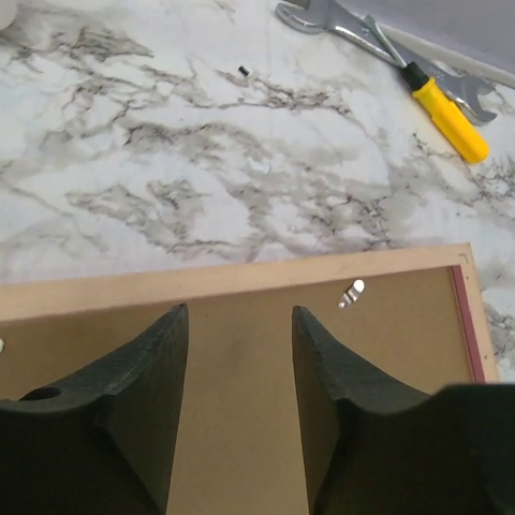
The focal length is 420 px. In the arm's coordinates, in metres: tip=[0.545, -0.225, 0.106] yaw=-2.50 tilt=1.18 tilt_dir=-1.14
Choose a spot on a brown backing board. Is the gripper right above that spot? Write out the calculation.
Brown backing board: pixel (237, 460)
Going straight down, the gripper lands at: (175, 334)
Gap right in the image ~ 0.033 m
Gap up in the image ~ -0.063 m
Image right, in the arm's axes = (cos(yaw), sin(yaw)) = (cos(-2.50), sin(-2.50)) = (-0.801, -0.598)
Image up, in the arm's axes = (-sin(yaw), cos(yaw)) = (0.598, -0.801)
Move = gap right * image right + gap up * image up = 0.033 * (-0.801, -0.598) + (-0.063) * (0.598, -0.801) = (-0.064, 0.031) m
Goal = tip + move = (0.545, -0.225) + (-0.064, 0.031) = (0.481, -0.194) m
Distance to move = sqrt((-0.064)**2 + 0.031**2) = 0.071 m
Lined up (within 0.02 m)? 0.071 >= 0.02, so no
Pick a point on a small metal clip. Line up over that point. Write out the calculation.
Small metal clip: pixel (352, 294)
Going straight down, the gripper lands at: (175, 334)
Gap right in the image ~ 0.107 m
Gap up in the image ~ 0.028 m
Image right, in the arm's axes = (cos(yaw), sin(yaw)) = (cos(-2.50), sin(-2.50)) = (-0.801, -0.598)
Image up, in the arm's axes = (-sin(yaw), cos(yaw)) = (0.598, -0.801)
Move = gap right * image right + gap up * image up = 0.107 * (-0.801, -0.598) + 0.028 * (0.598, -0.801) = (-0.069, -0.086) m
Goal = tip + move = (0.545, -0.225) + (-0.069, -0.086) = (0.476, -0.311) m
Distance to move = sqrt((-0.069)**2 + (-0.086)**2) = 0.110 m
Lined up already (within 0.02 m)? 0.110 >= 0.02, so no
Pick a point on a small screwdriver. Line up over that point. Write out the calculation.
Small screwdriver: pixel (450, 118)
Going straight down, the gripper lands at: (175, 334)
Gap right in the image ~ 0.207 m
Gap up in the image ~ 0.175 m
Image right, in the arm's axes = (cos(yaw), sin(yaw)) = (cos(-2.50), sin(-2.50)) = (-0.801, -0.598)
Image up, in the arm's axes = (-sin(yaw), cos(yaw)) = (0.598, -0.801)
Move = gap right * image right + gap up * image up = 0.207 * (-0.801, -0.598) + 0.175 * (0.598, -0.801) = (-0.061, -0.264) m
Goal = tip + move = (0.545, -0.225) + (-0.061, -0.264) = (0.484, -0.489) m
Distance to move = sqrt((-0.061)**2 + (-0.264)**2) = 0.271 m
Lined up already (within 0.02 m)? 0.271 >= 0.02, so no
